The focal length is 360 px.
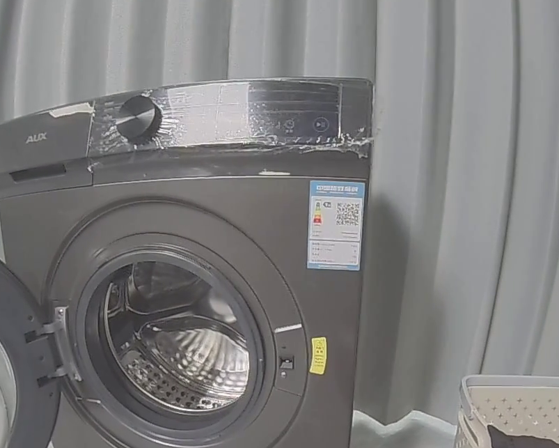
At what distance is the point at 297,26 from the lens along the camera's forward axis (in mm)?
1003

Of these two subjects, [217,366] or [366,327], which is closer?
[217,366]

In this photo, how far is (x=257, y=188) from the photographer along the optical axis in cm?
46.9

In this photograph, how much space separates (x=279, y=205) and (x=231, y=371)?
509 millimetres

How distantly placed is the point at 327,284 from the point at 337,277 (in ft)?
0.051

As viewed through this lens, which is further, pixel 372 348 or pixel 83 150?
pixel 372 348

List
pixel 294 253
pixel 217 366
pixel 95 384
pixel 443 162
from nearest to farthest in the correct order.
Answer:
pixel 294 253, pixel 95 384, pixel 217 366, pixel 443 162

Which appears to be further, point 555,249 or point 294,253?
point 555,249

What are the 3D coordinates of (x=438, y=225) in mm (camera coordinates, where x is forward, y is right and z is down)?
(1006, 458, -12)

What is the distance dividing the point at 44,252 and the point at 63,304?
0.089 meters

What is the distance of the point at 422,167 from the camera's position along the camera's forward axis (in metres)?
0.929

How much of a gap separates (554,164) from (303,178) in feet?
2.811

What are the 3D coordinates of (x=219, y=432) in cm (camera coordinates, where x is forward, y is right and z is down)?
(50.6, -10.3, 32.1)

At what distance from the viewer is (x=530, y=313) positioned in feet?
2.959

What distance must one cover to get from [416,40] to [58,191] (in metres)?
0.906

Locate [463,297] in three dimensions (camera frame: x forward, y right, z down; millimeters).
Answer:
(965, 538, 196)

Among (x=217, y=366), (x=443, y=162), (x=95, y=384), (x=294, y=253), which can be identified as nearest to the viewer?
(x=294, y=253)

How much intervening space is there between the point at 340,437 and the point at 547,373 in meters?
0.937

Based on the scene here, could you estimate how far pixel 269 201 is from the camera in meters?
0.468

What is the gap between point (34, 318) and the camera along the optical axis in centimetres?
50.1

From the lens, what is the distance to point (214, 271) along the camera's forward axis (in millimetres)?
494

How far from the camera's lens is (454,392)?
959 millimetres

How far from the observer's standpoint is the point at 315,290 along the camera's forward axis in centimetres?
46.5
